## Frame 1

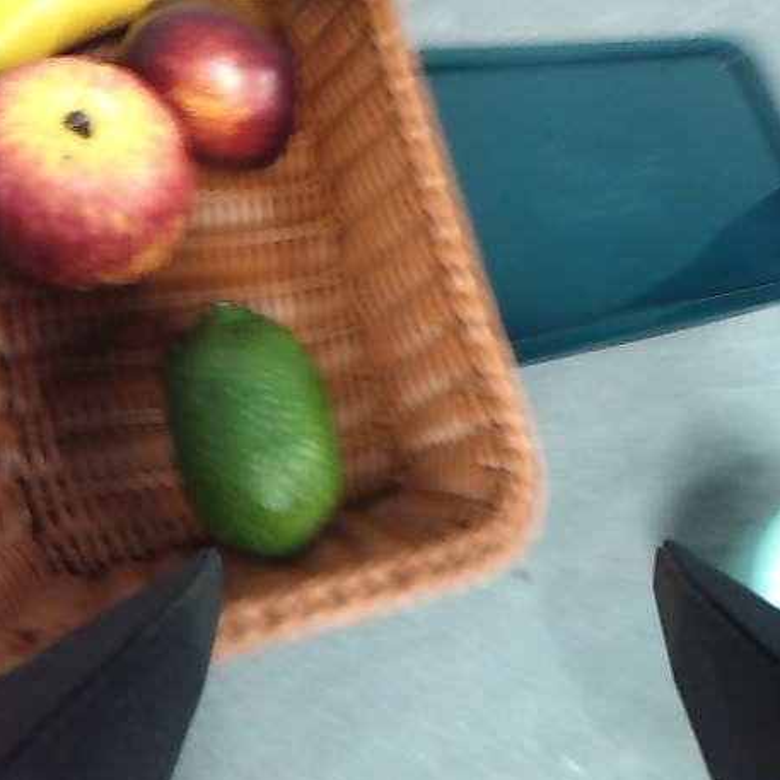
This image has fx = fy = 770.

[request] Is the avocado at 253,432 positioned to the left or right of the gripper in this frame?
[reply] left
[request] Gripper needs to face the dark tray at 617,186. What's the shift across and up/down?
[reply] 3.5 inches right; 1.0 inches up
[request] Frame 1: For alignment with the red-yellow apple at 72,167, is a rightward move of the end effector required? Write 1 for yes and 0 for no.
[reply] 0
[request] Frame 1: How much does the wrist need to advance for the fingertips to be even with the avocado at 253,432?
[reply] about 4.5 inches
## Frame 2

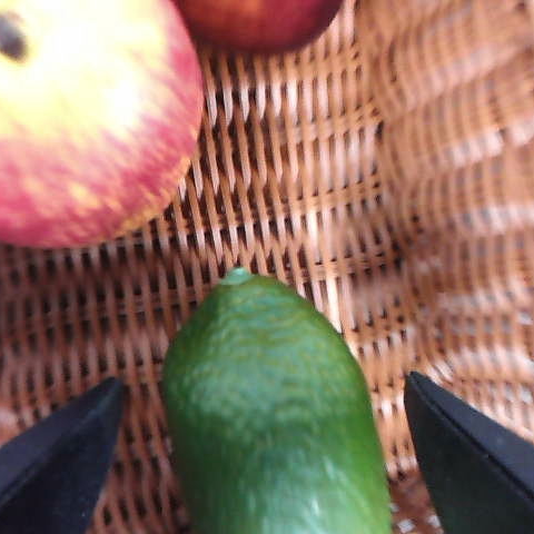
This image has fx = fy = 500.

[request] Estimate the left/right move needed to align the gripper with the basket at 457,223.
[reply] 2.2 inches right
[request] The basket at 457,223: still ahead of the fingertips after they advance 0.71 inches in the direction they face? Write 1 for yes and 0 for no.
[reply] 1
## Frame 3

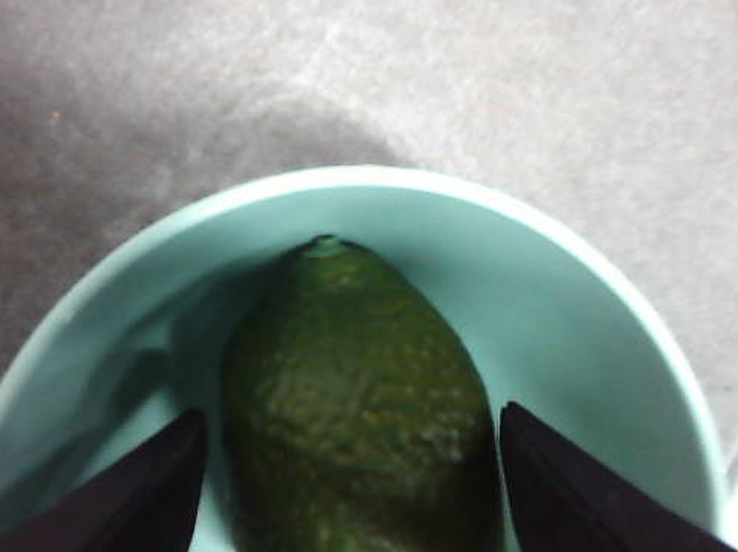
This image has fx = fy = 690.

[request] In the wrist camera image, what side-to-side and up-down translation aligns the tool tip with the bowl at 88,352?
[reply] 1.7 inches left; 0.7 inches up
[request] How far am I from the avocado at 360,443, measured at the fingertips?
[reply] about 1.0 inches
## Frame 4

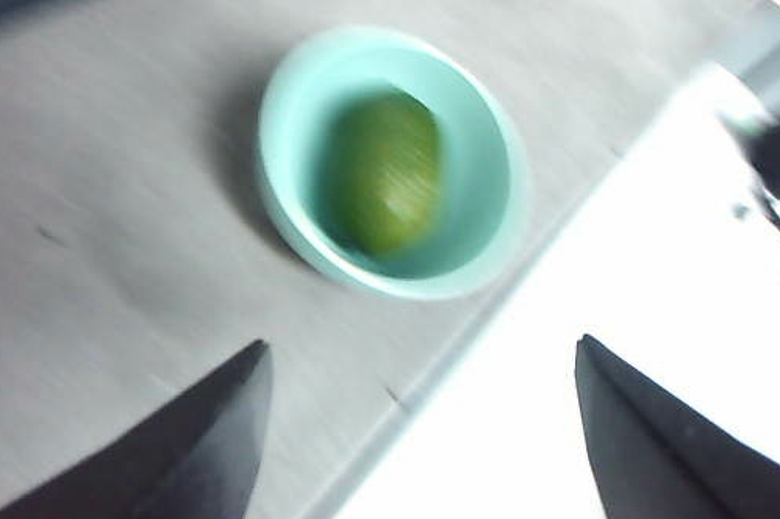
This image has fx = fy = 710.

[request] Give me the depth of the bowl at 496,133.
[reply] about 13.3 inches
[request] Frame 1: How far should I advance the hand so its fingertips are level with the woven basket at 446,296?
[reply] about 6.8 inches
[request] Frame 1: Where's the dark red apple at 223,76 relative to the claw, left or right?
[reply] left
